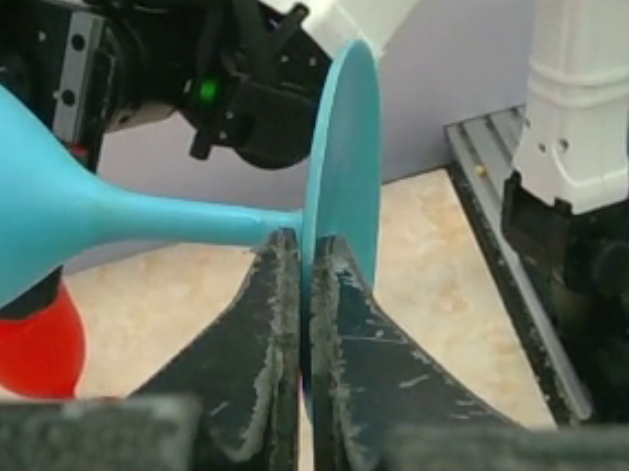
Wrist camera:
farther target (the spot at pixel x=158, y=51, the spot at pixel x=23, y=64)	The spot at pixel x=158, y=51
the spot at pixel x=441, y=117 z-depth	36.0 in
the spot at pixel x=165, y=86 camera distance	15.1 in
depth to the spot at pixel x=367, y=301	4.4 in
